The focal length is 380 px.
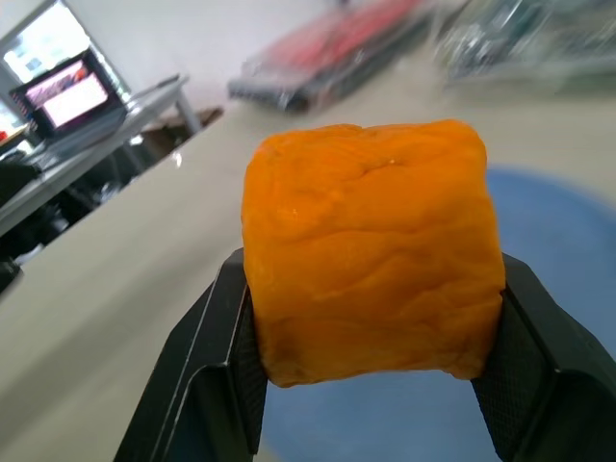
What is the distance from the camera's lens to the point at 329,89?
494mm

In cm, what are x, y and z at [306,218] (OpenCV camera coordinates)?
(0.1, -0.2, 6.4)

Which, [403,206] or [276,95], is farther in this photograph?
[276,95]

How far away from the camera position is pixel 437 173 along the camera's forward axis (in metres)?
0.066

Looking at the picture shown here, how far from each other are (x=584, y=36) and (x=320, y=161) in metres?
0.298

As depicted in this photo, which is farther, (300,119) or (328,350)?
(300,119)

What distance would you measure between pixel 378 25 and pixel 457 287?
1.773 feet

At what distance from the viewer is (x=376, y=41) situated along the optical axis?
0.515 m

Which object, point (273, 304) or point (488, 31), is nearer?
point (273, 304)

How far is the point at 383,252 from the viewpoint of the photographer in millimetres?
63

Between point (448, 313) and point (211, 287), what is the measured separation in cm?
4.4

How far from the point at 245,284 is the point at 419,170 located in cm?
3.7

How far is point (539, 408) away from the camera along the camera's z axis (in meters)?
0.059

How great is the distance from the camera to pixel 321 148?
7.3 cm

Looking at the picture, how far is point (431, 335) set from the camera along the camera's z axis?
6.7 centimetres

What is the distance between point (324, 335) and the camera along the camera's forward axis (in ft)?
0.219

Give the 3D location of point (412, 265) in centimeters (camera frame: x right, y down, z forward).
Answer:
(1.8, 0.6, 6.3)

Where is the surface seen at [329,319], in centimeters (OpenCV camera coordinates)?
(0.5, 1.5, 6.5)

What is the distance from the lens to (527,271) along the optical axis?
2.84 inches

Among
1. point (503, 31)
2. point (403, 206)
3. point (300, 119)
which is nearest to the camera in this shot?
point (403, 206)

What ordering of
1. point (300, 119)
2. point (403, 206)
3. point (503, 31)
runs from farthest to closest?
1. point (300, 119)
2. point (503, 31)
3. point (403, 206)

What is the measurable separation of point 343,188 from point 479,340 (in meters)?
0.037

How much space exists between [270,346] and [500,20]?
35.5cm
